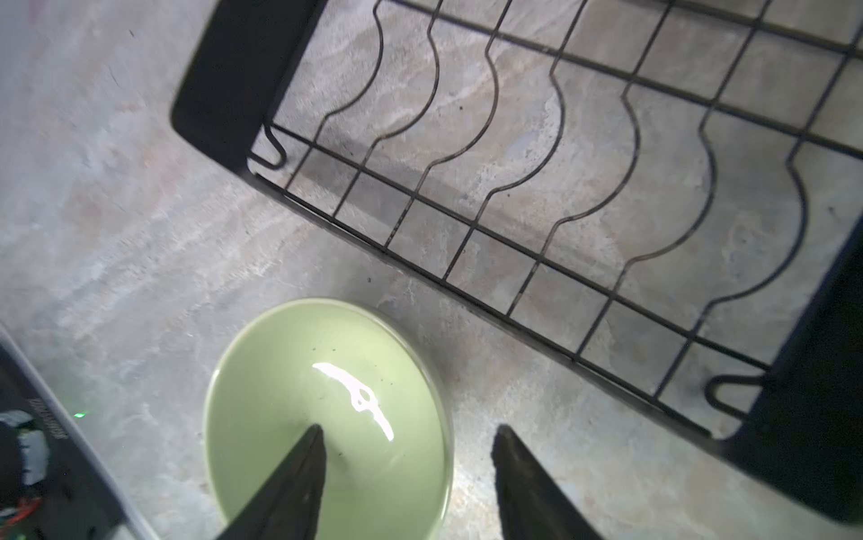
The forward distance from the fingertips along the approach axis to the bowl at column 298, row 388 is 5.8 centimetres.
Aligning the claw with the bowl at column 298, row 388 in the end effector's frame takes 6.4 centimetres left and 4.1 centimetres down.
